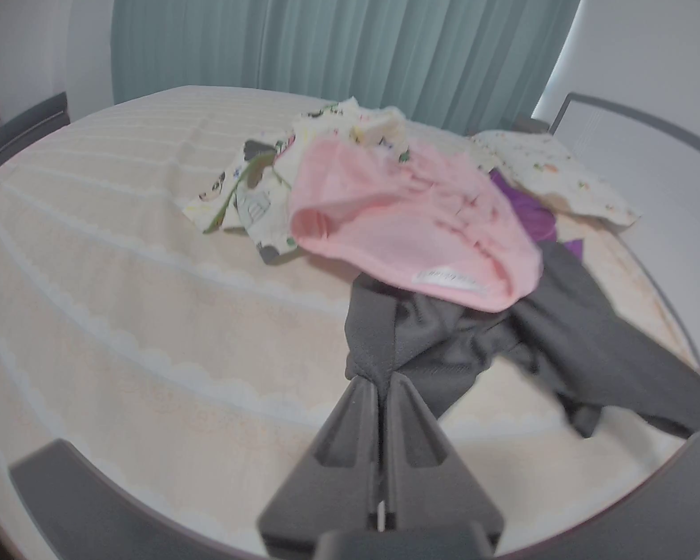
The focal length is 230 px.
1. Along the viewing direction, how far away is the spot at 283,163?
193 mm
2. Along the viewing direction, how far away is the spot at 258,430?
113 mm
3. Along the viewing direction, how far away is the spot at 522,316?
144 mm
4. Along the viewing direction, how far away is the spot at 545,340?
131 mm
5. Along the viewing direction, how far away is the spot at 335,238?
168 mm
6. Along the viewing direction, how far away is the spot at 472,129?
1149 mm
